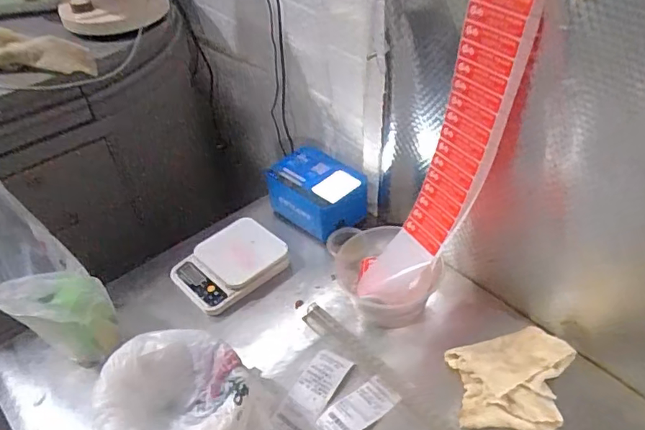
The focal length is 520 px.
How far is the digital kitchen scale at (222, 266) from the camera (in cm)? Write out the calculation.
Endpoints: (186, 295), (274, 234)
True span ≈ 19.7 cm
Span in the image = √((274 − 186)² + (295 − 234)²) = 107 px
Depth = focal length × true span ÷ span in the image = 520 × 19.7 ÷ 107 = 95.7 cm
